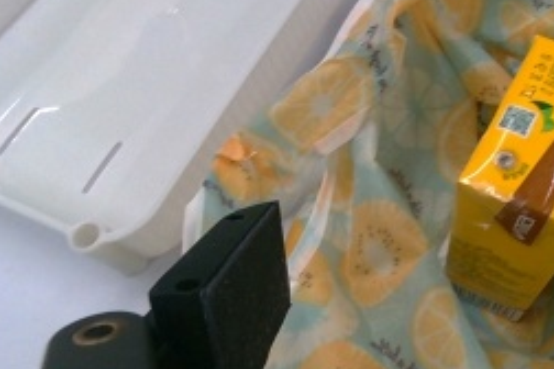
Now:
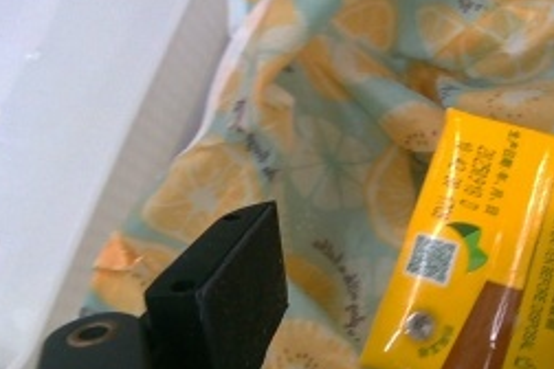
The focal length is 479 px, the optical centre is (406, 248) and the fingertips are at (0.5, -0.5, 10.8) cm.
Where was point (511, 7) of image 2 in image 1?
out of view
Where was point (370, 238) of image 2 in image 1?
[435, 175]
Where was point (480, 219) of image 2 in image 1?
out of view
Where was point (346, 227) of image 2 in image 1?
[417, 163]
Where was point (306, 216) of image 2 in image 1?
[388, 147]
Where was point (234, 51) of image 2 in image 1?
out of view
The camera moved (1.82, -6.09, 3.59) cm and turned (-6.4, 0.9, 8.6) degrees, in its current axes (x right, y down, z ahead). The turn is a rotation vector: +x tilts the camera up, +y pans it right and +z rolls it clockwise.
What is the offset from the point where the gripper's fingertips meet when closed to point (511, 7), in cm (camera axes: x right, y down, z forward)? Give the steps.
Match in image 1: out of view, so can't triangulate
Depth by eye ~ 18.6 cm
Right of the camera = (x - centre x) * depth / focal length = (511 - 406) * 18.6 / 479 = 4.1 cm
Down from the camera = (y - centre y) * depth / focal length = (7 - 248) * 18.6 / 479 = -9.4 cm
Offset = (right, down, depth) - fingertips = (4.1, -9.4, 18.6) - (0.5, -0.5, 10.8) = (3.6, -8.9, 7.8) cm
Between the fingers? no
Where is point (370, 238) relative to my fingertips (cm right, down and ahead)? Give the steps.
Match in image 1: (435, 175)
Lens distortion: small
Without the rotation = (435, 175) rotated by (6.4, -0.9, -8.6) degrees = (413, 116)
Shift in y = 116 - 238 = -122 px
Pixels from centre = 116 - 248 = -132 px
Depth = (focal length * move down - pixels from centre * move ahead) / shift = (479 * (-6.09) - (-132) * 3.59) / (-122) = (-2917.11 - (-473.88)) / (-122) = -2443.23 / (-122) = 20.0 cm
Right of the camera = (x - centre x) * depth / focal length = (370 - 406) * 20.0 / 479 = -1.5 cm
Down from the camera = (y - centre y) * depth / focal length = (238 - 248) * 20.0 / 479 = -0.4 cm
Offset = (right, down, depth) - fingertips = (-1.5, -0.4, 20.0) - (0.5, -0.5, 10.8) = (-2.0, 0.1, 9.2) cm
Between the fingers? no
